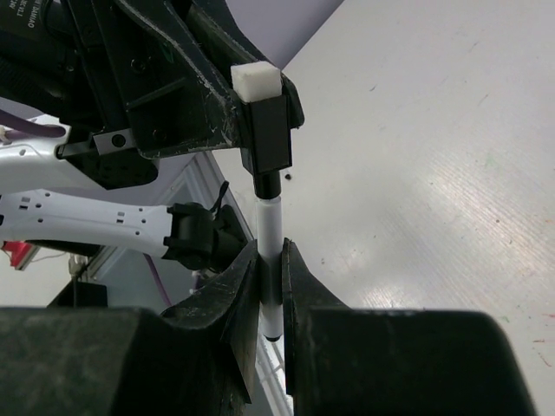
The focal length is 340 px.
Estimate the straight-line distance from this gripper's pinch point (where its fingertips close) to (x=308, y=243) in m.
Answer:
0.37

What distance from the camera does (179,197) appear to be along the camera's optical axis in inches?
30.44

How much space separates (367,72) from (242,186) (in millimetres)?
300

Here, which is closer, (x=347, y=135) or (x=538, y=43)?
(x=538, y=43)

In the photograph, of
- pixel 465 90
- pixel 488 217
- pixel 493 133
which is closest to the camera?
pixel 488 217

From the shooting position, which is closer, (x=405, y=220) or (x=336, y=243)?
(x=405, y=220)

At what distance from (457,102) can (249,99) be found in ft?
1.43

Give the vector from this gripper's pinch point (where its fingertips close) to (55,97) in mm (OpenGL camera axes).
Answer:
(-135, 85, -57)

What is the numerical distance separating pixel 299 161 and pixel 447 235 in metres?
0.27

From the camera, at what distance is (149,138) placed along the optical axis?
149 mm

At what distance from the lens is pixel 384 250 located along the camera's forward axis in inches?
17.32

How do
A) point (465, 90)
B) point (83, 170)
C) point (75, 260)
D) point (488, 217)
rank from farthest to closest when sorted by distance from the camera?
point (75, 260), point (465, 90), point (488, 217), point (83, 170)

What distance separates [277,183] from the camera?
10.9cm

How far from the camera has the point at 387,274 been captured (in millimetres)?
428

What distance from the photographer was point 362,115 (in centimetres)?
53.3

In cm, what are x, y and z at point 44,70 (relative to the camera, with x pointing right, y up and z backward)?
(-13.8, 7.8, -19.3)

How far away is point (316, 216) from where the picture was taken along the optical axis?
52.5 cm

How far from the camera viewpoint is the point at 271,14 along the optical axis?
63.4cm

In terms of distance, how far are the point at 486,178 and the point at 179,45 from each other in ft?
1.28

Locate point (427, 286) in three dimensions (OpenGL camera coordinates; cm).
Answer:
(16.7, -9.3, -39.4)

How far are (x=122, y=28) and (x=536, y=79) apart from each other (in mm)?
450

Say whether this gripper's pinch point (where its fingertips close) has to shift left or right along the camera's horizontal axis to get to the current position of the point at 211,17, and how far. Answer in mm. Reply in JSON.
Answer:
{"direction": "left", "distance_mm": 21}

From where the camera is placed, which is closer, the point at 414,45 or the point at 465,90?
the point at 465,90

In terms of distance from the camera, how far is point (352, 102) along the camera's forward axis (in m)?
0.55

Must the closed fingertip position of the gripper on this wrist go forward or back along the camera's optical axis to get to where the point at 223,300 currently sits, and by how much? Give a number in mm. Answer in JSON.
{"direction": "back", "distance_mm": 65}

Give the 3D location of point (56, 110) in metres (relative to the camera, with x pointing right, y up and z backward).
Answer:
(-0.146, 0.061, -0.215)

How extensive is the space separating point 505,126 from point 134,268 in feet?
2.51
